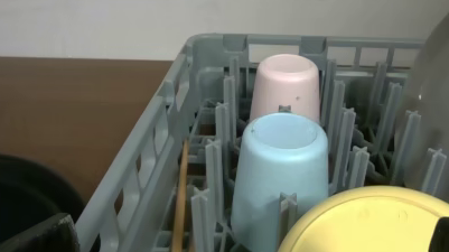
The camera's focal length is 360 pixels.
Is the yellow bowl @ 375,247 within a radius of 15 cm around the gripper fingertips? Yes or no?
yes
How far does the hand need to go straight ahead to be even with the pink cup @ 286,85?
~23.5 cm
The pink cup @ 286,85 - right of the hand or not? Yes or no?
yes
